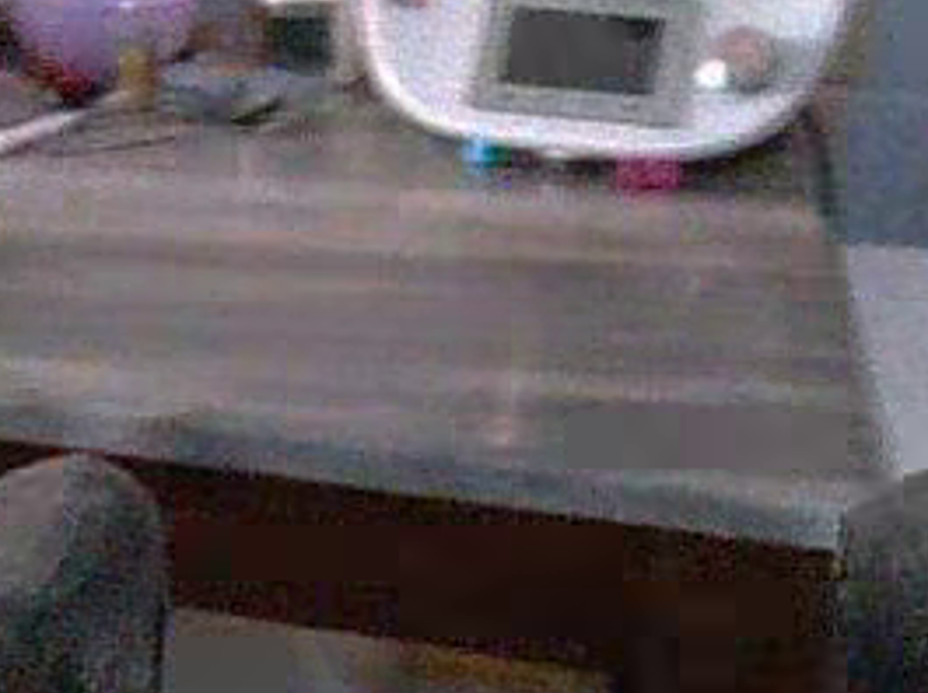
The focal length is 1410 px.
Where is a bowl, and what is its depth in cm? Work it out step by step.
Pixel: (75, 12)
Endpoints: (12, 24), (190, 24)
Span in pixels = 190 - 12 = 178 px
True span ~ 11.4 cm
Distance = focal length * true span / span in pixels = 1410 * 11.4 / 178 = 90.3 cm
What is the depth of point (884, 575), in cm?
9.3
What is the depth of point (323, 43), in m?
0.96
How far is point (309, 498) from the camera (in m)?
0.46
